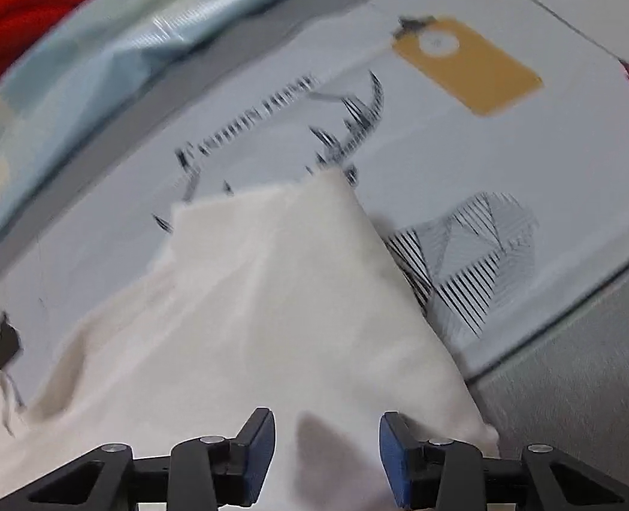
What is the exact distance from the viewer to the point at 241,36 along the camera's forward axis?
1.297 feet

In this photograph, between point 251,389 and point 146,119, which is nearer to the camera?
point 251,389

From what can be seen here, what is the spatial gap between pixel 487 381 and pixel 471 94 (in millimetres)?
180

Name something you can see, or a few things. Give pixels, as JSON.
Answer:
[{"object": "garment", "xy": [260, 298]}]

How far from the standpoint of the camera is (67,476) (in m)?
0.072

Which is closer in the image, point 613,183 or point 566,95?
point 613,183

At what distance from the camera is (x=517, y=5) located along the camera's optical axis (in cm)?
29.3

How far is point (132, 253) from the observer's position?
1.004 feet

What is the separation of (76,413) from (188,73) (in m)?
0.315

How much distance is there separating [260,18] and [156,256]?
265 millimetres

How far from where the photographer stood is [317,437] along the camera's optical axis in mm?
155

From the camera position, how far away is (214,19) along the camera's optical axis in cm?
40.4

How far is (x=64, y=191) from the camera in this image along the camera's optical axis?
1.284ft

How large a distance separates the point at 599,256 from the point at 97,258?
0.335 metres

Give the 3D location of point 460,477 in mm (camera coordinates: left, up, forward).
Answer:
(-28, -42, 75)

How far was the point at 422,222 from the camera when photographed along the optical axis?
0.760 feet

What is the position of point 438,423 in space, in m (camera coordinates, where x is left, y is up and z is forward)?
(-0.044, -0.058, 0.145)

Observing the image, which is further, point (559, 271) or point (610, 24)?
point (610, 24)
